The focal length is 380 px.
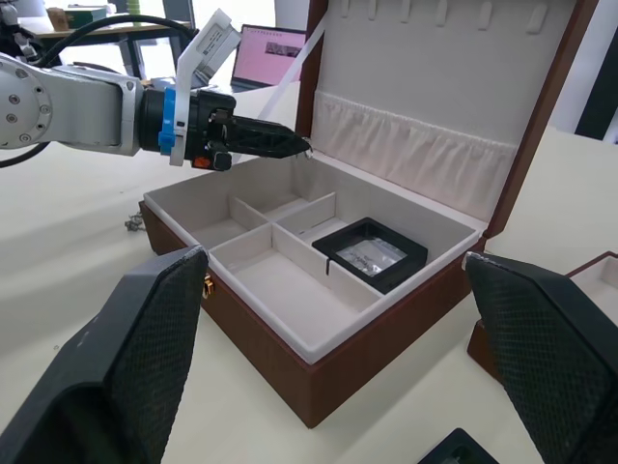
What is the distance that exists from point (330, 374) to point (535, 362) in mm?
133

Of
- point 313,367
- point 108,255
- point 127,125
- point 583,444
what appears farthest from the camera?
point 108,255

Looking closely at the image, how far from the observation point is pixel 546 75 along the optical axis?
237 millimetres

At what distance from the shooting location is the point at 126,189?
446mm

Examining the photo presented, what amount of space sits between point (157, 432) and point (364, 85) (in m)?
0.34

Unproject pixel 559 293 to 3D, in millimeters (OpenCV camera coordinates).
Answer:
(48, 11, 71)

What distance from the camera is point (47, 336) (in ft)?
0.86

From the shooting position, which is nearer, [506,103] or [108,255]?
[506,103]

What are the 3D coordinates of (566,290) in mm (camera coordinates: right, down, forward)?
(50, 11, 72)

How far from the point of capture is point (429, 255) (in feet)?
1.00

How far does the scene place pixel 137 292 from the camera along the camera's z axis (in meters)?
0.07

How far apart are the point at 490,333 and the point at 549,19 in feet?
0.77

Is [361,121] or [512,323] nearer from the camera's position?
[512,323]

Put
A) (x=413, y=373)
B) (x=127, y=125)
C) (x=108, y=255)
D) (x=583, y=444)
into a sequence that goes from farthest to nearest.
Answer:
(x=108, y=255) → (x=127, y=125) → (x=413, y=373) → (x=583, y=444)

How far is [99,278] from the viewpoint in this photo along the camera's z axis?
1.034 feet

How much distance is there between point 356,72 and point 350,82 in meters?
0.01

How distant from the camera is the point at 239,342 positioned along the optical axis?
0.24m

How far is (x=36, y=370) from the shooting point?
0.24 meters

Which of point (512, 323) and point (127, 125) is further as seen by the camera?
point (127, 125)

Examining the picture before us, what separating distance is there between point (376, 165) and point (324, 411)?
223 mm

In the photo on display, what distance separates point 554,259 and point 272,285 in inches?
9.89

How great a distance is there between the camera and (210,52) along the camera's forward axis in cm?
27.7

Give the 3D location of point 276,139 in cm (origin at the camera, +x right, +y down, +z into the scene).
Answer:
(-2.6, -8.0, 32.0)
